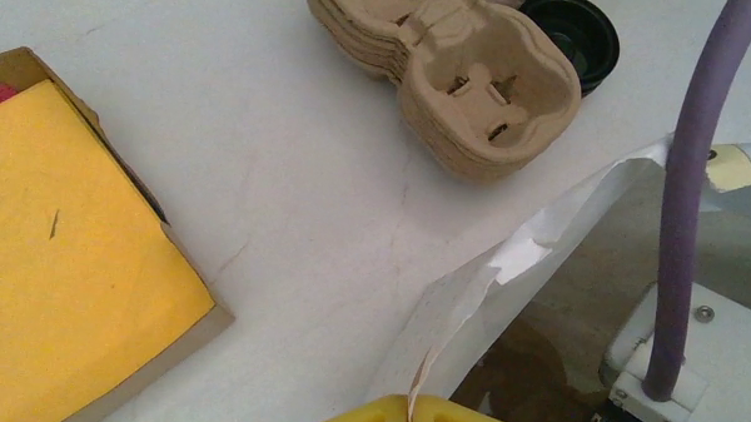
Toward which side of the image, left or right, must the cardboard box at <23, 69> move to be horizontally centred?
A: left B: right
B: right
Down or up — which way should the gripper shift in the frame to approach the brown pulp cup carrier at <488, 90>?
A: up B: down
A: up
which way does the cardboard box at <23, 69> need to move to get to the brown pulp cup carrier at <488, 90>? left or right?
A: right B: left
A: right
